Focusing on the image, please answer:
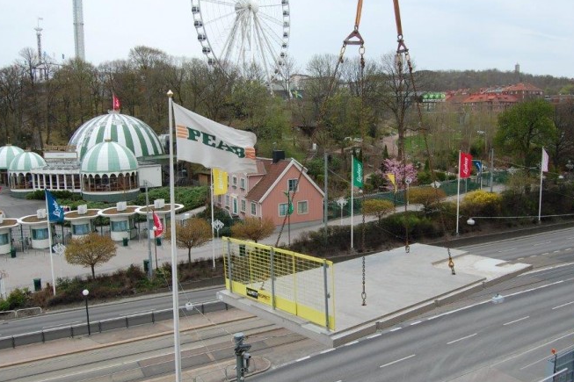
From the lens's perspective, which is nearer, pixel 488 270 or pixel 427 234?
pixel 488 270

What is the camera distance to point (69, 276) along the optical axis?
33.9 metres

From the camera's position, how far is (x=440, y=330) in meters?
24.6

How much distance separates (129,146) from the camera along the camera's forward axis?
6673 centimetres

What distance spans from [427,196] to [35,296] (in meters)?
27.9

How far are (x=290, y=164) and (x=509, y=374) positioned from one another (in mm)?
25846

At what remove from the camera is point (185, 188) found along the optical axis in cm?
5719

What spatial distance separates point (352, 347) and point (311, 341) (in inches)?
73.5

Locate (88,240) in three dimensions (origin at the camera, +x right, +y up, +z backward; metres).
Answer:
(-11.20, -2.78, -31.43)

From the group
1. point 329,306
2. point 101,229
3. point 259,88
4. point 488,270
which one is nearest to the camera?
point 329,306

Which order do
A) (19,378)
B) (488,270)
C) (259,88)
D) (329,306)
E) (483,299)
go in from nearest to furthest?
(329,306) < (488,270) < (19,378) < (483,299) < (259,88)

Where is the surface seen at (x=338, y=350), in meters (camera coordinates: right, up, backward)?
(2.11, -6.52, -22.73)

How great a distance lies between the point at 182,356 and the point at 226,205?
91.1 feet

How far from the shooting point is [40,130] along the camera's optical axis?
7966cm

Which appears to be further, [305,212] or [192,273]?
[305,212]

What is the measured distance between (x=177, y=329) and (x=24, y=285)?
2457cm

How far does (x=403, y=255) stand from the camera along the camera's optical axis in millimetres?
17072

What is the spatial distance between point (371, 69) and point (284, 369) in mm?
60277

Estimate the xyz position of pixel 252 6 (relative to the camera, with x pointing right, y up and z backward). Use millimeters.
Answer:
(-3752, 20190, -61248)

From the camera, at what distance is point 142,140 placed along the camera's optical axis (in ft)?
225

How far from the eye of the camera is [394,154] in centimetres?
7112

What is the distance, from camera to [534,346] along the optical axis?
2236 cm

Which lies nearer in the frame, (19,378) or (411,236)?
(19,378)
